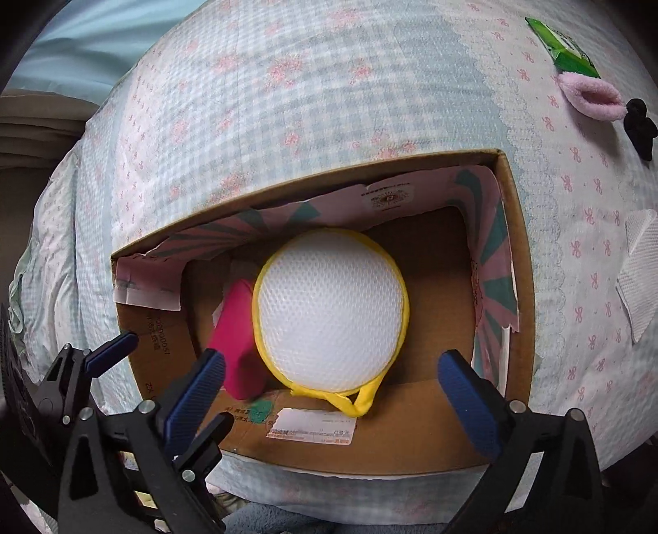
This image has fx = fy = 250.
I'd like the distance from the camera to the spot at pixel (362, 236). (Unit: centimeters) About 15.4 cm.
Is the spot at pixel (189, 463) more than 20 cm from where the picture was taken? No.
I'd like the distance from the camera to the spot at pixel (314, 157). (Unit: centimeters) About 20.6 cm.
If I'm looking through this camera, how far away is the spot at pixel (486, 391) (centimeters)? About 7.3 cm.
